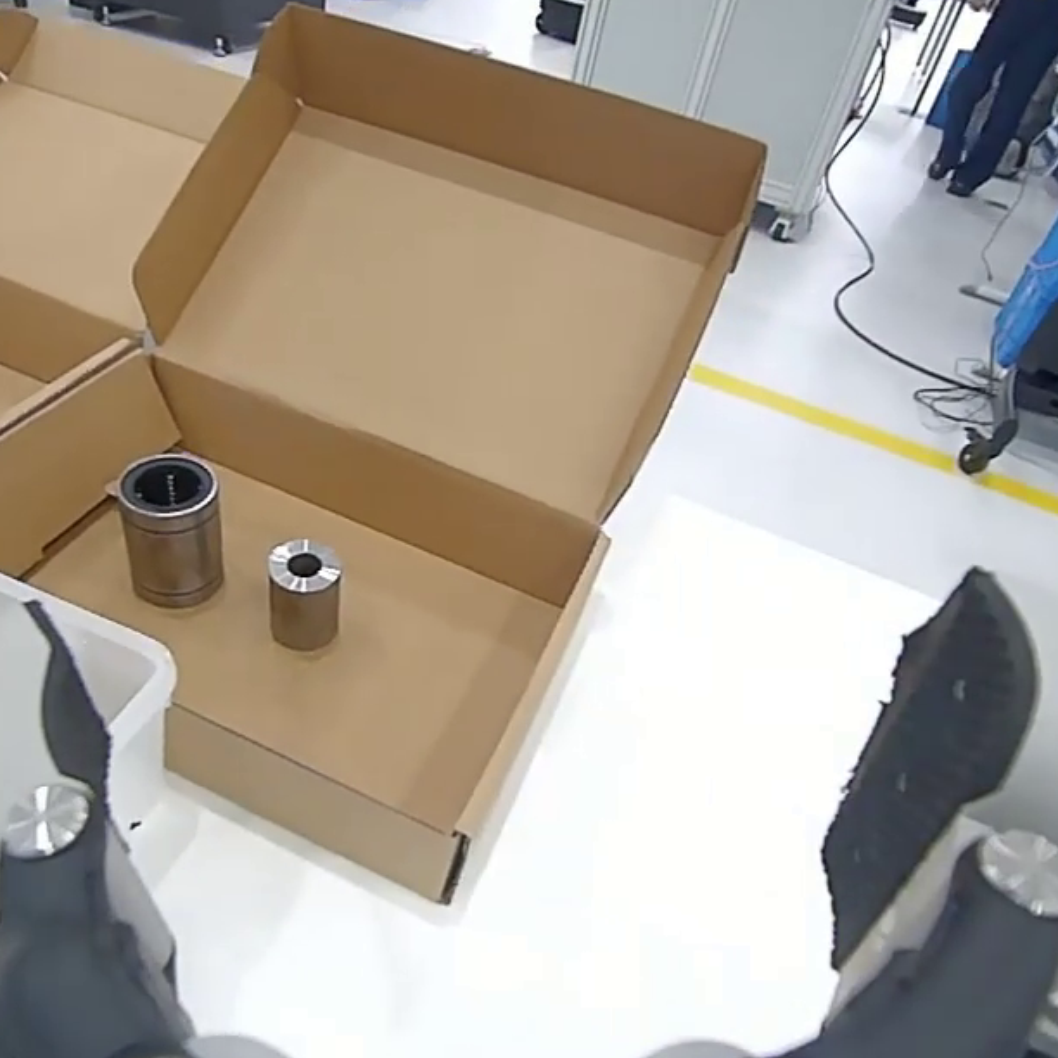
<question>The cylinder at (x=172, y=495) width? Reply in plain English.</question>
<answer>Around 4.7 centimetres, I'd say.</answer>
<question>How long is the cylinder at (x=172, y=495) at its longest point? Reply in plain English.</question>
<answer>About 8.2 centimetres, I think.</answer>
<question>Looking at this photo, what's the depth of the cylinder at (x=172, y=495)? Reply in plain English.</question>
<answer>It's about 44.6 centimetres away.</answer>
